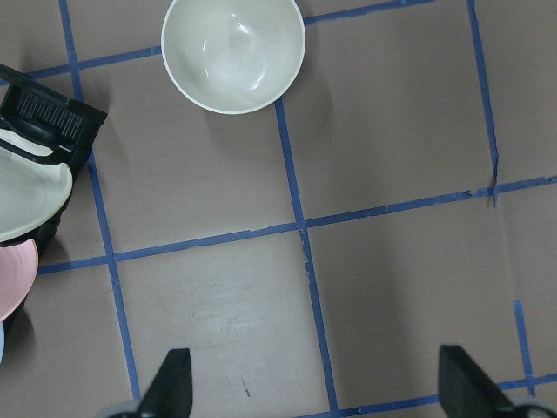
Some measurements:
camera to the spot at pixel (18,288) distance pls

17.3 in

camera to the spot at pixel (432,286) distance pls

19.3 in

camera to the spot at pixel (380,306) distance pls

19.4 in

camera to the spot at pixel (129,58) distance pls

19.3 in

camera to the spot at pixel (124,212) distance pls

19.6 in

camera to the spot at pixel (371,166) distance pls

19.2 in

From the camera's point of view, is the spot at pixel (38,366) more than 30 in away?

no

